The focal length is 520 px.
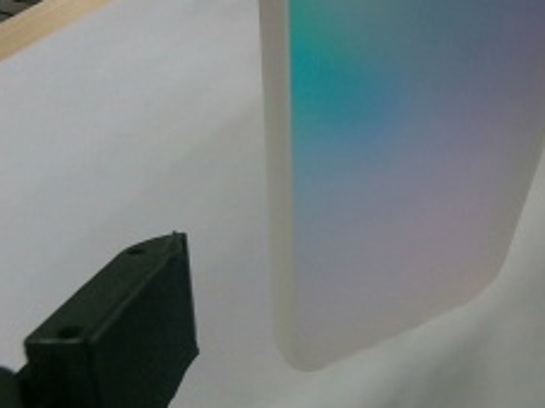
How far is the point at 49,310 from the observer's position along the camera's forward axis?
8.79 inches

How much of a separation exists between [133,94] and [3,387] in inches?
10.87

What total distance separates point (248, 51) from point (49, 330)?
0.955 ft

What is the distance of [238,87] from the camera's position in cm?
31.4

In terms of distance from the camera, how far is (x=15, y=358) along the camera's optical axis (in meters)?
0.209

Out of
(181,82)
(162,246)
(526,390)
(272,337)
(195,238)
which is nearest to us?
(162,246)

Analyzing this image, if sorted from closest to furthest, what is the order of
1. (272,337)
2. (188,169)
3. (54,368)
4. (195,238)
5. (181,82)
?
(54,368), (272,337), (195,238), (188,169), (181,82)

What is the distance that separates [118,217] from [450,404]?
16.9 centimetres

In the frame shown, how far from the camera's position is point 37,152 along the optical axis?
0.975ft

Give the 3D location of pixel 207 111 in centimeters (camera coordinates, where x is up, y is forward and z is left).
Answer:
(5.2, 30.2, 3.5)

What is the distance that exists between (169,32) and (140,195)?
15.6 centimetres

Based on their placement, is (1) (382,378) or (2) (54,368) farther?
(1) (382,378)

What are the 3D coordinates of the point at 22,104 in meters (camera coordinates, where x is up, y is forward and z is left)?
(0.058, 0.332, 0.146)

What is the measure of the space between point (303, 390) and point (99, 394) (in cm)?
12.3

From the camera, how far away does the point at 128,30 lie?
0.381 metres

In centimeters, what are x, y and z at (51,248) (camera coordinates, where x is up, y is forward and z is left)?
(-2.0, 24.7, 9.7)

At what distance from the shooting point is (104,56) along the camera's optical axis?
1.178 ft

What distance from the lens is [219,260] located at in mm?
227

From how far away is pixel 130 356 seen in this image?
0.078 metres

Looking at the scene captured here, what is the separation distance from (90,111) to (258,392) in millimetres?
205

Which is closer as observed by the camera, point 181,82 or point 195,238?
point 195,238

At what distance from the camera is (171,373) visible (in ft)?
0.300

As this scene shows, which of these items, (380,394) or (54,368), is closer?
(54,368)
